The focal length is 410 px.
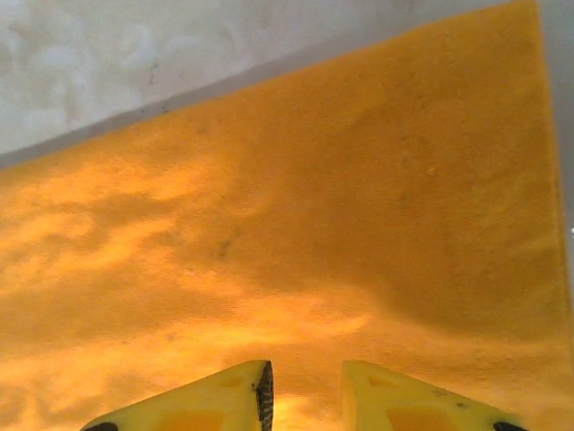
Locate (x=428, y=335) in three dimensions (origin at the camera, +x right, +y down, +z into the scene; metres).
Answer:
(0.040, 0.034, 0.111)

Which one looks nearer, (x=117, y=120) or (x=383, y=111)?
(x=383, y=111)

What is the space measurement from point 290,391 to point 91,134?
0.330 ft

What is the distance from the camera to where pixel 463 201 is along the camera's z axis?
95mm

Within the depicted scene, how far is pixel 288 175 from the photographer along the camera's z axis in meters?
0.106

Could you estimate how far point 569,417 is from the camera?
0.109 meters

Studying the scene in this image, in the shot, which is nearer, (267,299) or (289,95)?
(289,95)

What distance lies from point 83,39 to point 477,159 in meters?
0.105

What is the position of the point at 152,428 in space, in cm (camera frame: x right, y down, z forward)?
(-2.1, 3.4, 6.4)

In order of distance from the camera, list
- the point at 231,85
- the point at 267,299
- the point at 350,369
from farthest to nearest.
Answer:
1. the point at 267,299
2. the point at 231,85
3. the point at 350,369

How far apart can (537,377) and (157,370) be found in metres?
0.123

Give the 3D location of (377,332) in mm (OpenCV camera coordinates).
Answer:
(26, 34, 116)

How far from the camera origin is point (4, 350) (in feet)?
0.543

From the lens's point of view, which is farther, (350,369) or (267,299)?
(267,299)

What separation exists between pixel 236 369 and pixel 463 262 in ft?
0.199

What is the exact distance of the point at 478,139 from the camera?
0.089 meters

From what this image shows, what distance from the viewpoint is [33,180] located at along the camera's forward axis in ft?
0.437

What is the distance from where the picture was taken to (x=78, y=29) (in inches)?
4.29

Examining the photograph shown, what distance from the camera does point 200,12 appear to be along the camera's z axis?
0.323 ft

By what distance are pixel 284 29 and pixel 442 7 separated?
3.4 cm

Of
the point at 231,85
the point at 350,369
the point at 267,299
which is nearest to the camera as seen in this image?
the point at 350,369

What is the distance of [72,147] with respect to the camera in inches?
4.89

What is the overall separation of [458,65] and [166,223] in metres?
0.089
